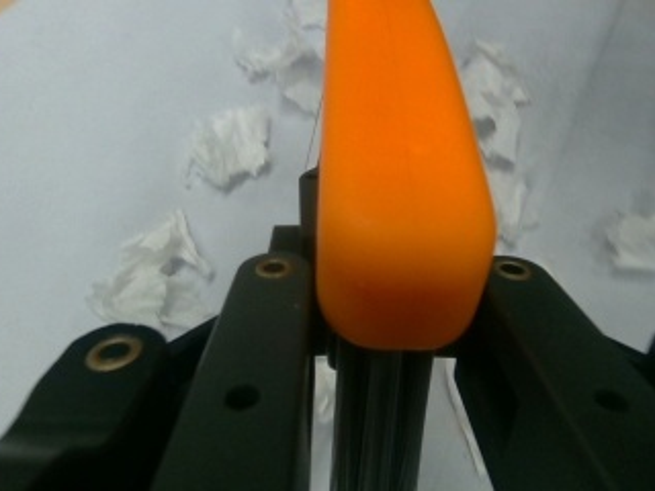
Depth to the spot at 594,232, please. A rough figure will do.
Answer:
The distance between the lens and the spot at 594,232 is 222 mm.
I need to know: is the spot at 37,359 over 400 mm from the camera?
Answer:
Nope.
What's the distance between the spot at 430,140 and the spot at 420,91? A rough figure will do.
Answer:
Measured in 3D, the distance from the spot at 430,140 to the spot at 420,91 is 12 mm.
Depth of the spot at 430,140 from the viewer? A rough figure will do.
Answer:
The camera sees the spot at 430,140 at a depth of 73 mm.
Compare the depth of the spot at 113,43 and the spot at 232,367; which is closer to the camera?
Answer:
Between the spot at 113,43 and the spot at 232,367, the one more in the foreground is the spot at 232,367.
